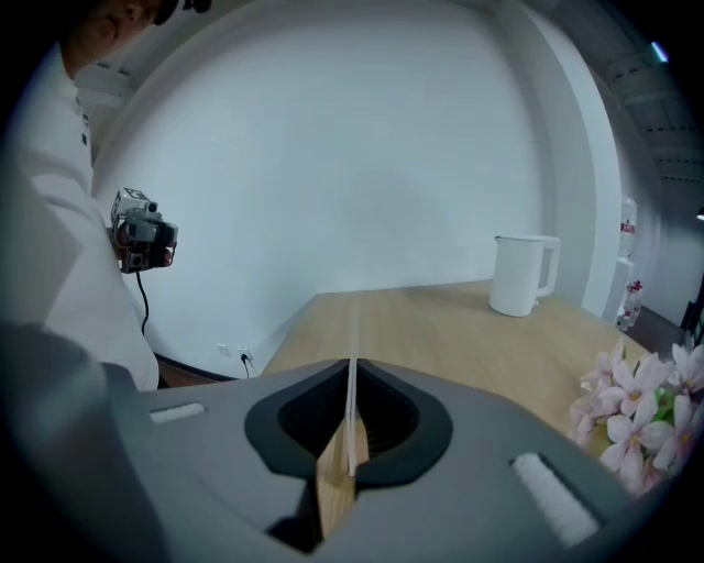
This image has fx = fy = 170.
<question>From the camera's viewpoint, is pixel (320, 322) closer in than pixel (265, 183)? Answer in JSON.</question>
<answer>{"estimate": true}</answer>
<question>Depth estimate for pixel (261, 305), please. Measure in cm. Answer in JSON.</question>
<answer>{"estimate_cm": 76.5}</answer>
<question>Is the separation between pixel (419, 218) and the camera under 20cm? Answer in JSON.</question>
<answer>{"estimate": false}</answer>
<question>What's the range from the camera to pixel (408, 271)? Measure in cm. Answer in JSON.</question>
<answer>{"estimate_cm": 66.1}</answer>
<question>Tell me the distance from the camera to pixel (330, 280). Measure in cm. Answer in JSON.</question>
<answer>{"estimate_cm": 69.7}</answer>
<question>What distance separates pixel (242, 372) from the camera? Measure in cm. Answer in JSON.</question>
<answer>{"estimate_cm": 94.9}</answer>
<question>How far do you reckon pixel (408, 271) is from pixel (419, 218)? Measure in cm. Answer in JSON.</question>
<answer>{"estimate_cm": 21.4}</answer>
